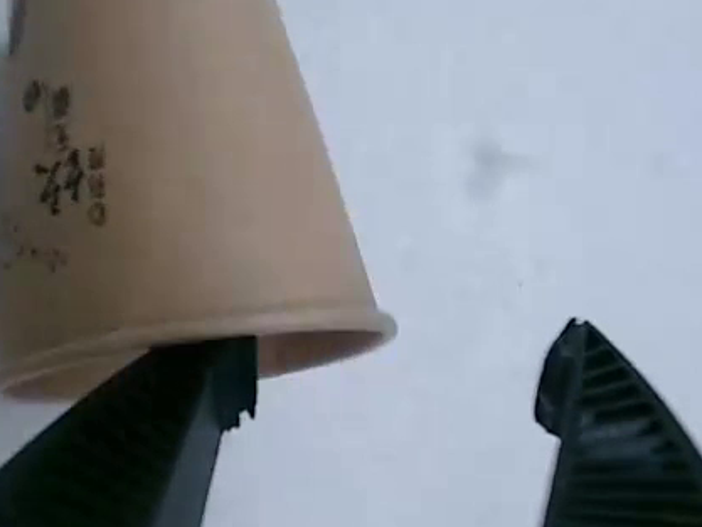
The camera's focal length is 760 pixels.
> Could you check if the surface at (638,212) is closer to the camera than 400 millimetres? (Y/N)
Y
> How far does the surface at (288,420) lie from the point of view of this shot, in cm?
I'd estimate 20.8 centimetres.
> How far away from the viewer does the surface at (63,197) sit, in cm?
Close to 12.6 centimetres.
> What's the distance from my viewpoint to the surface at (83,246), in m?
Somewhere near 0.123 metres.
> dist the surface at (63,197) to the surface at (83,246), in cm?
It comes to 1.0 centimetres.
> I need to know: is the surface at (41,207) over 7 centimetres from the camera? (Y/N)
Y
